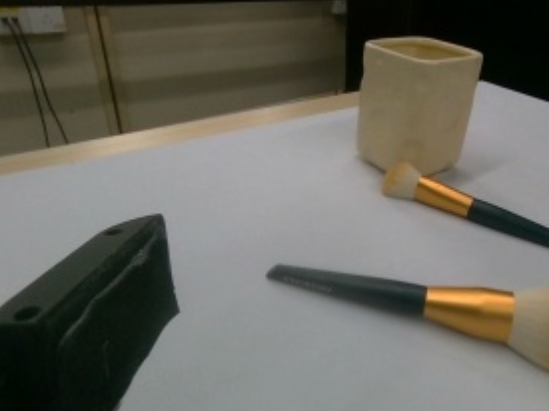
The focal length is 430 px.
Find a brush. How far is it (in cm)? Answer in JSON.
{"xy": [532, 320], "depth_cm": 21.8}
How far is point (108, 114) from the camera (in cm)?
143.1
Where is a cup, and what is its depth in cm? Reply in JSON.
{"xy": [420, 70], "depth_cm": 33.5}
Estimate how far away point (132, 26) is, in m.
1.361
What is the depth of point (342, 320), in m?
0.246
